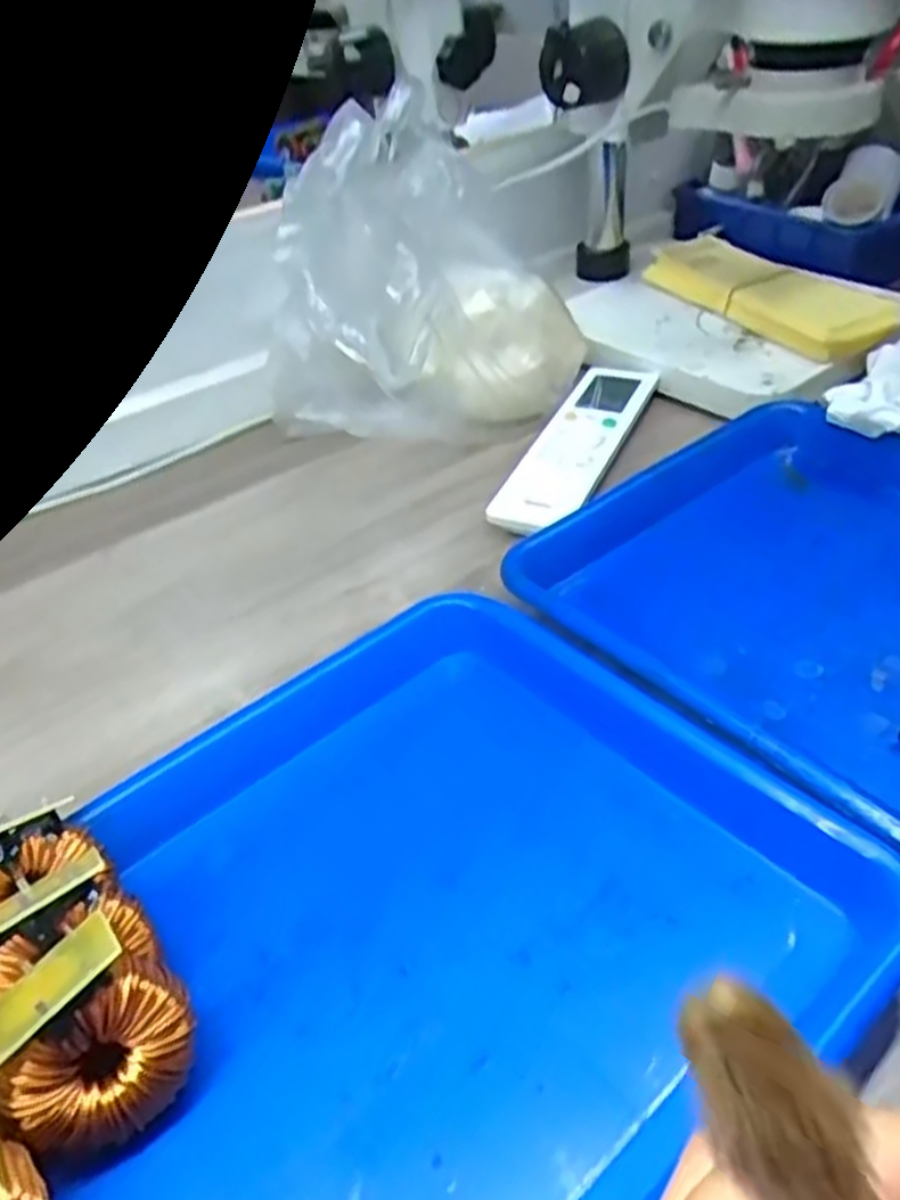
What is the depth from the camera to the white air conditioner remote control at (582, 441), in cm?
56.9
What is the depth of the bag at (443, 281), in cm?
55.7
